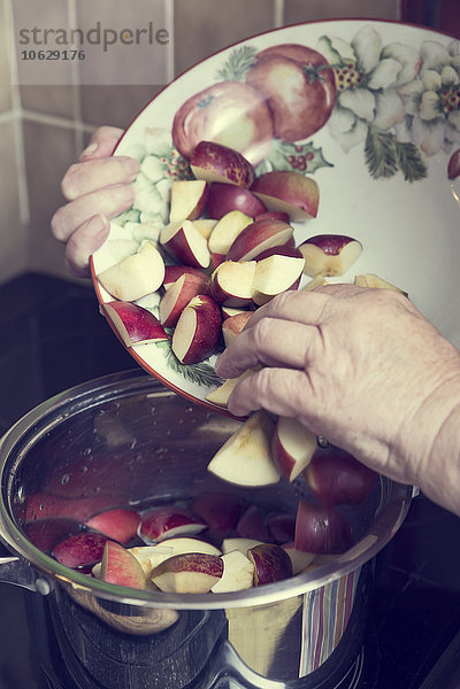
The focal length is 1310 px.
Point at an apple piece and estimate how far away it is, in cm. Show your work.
Position in the image: (247, 455)
Opposite edges: (234, 482), (267, 415)
Size in pixels = √((267 - 234)² + (482 - 415)²) = 75 px
Actual size ≈ 4.0 cm
Distance = focal length · actual size / size in pixels = 1310 · 4.0 / 75 = 69.9 cm
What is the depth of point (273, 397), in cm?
62.2
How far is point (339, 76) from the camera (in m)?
0.787
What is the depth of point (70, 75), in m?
1.008
